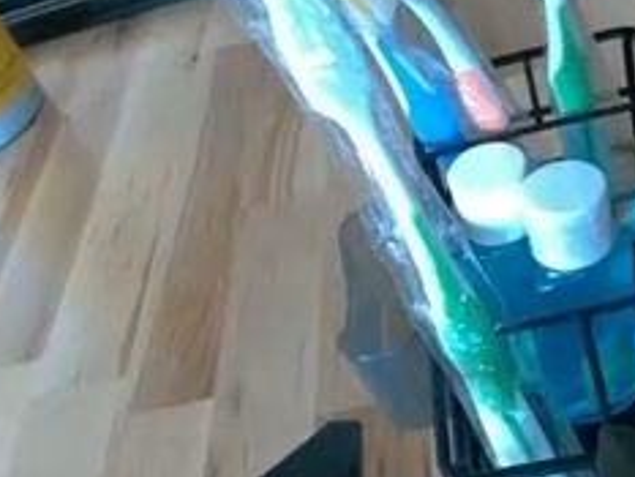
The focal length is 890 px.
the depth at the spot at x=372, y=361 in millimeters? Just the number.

243

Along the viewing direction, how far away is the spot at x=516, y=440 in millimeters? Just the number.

211

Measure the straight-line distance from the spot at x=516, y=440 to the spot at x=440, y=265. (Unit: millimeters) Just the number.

50

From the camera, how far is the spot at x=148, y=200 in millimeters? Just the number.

531

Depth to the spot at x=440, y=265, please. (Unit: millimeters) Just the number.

199

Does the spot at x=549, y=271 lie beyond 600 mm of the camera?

Nope

